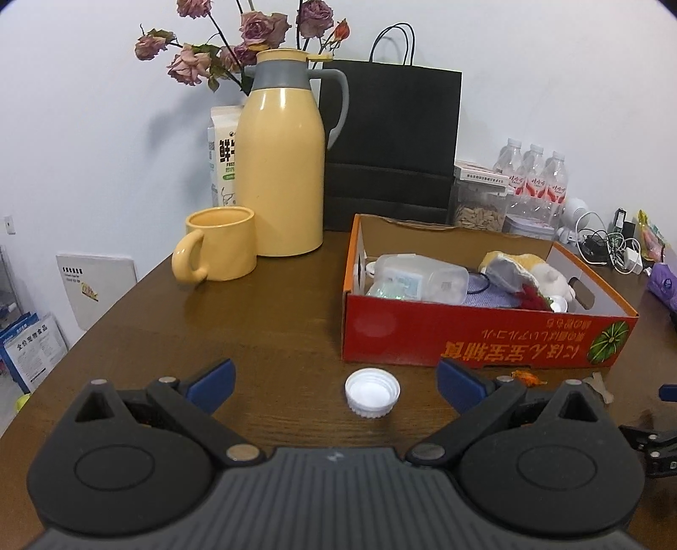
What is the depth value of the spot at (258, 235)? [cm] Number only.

45.1

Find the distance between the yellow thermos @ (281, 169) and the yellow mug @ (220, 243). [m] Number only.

0.134

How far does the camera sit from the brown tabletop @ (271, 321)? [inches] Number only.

12.9

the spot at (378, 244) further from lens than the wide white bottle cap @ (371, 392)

Yes

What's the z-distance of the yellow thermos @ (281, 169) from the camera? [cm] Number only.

41.3

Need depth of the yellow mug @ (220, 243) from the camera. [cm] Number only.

37.5

